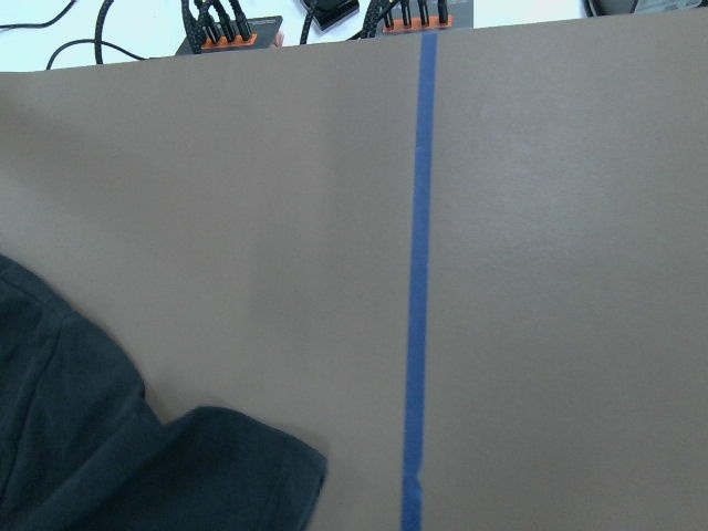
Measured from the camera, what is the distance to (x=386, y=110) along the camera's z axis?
0.305 metres

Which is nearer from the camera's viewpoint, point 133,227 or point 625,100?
point 625,100

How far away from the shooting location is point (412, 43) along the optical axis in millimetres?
316

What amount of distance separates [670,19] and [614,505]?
0.255 m

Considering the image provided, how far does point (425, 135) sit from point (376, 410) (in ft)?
0.508

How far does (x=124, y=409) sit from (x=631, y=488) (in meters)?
0.252

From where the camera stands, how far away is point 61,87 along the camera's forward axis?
0.372 m

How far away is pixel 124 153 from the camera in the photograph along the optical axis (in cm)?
34.1

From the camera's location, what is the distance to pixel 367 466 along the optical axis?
0.245 meters

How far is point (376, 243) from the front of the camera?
0.280m

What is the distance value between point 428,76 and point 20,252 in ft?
0.935

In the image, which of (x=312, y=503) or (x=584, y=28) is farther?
(x=584, y=28)

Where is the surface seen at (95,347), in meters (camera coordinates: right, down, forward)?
(-0.148, 0.048, 0.292)

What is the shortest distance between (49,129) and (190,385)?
0.222m

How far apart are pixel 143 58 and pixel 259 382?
0.391 meters

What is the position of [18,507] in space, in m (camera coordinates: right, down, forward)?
(-0.175, 0.126, 0.264)

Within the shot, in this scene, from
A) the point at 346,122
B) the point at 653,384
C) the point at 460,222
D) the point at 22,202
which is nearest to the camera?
the point at 653,384

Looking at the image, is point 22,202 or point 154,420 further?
point 22,202

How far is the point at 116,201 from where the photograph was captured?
12.98 inches

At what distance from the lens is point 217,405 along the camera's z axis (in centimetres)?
27.2

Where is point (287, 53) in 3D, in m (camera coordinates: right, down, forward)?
(-0.045, -0.138, 0.336)

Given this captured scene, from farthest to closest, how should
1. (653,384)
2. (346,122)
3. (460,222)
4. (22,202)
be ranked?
(22,202), (346,122), (460,222), (653,384)

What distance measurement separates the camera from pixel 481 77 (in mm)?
297
